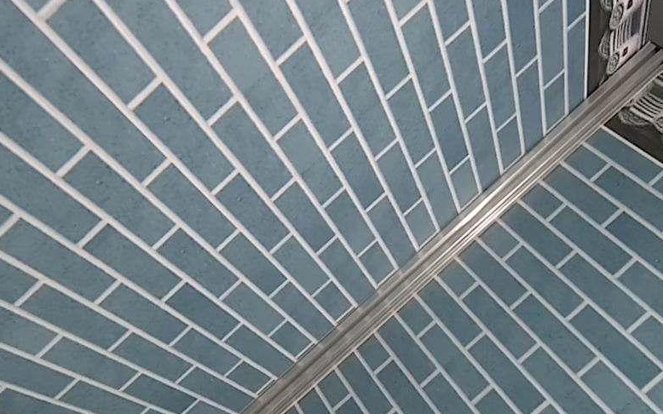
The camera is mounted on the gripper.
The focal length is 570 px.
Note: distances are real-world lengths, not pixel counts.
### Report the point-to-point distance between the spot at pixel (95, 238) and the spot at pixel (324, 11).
About 29.0 centimeters

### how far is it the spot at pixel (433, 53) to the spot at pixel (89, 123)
About 36.4 centimeters

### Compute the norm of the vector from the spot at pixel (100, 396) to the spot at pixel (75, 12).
About 41.9 centimeters

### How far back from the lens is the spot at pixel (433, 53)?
About 66.0 centimeters

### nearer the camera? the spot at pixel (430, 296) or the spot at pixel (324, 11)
The spot at pixel (324, 11)

